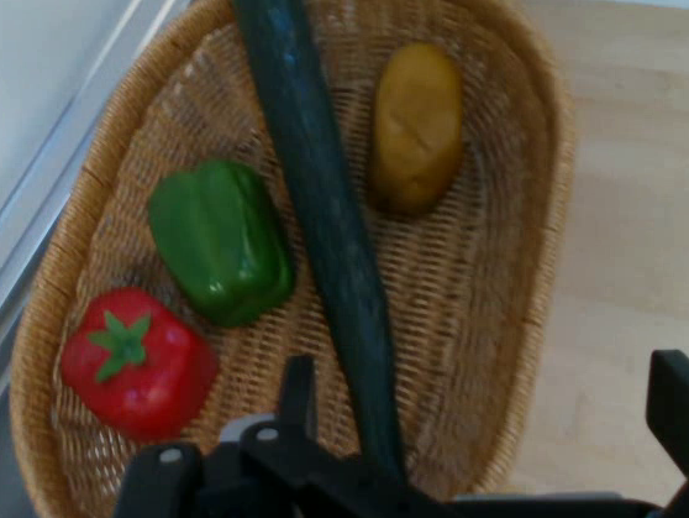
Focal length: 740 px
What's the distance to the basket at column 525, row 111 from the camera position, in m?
The camera is 0.398 meters from the basket at column 525, row 111.
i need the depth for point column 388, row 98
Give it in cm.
Looks like 40.3 centimeters.
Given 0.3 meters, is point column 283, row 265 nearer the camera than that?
nope
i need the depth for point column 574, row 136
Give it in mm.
Point column 574, row 136 sits about 352 millimeters away.
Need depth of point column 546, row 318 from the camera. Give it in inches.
That's 12.9 inches.
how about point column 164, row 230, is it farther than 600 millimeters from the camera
nope
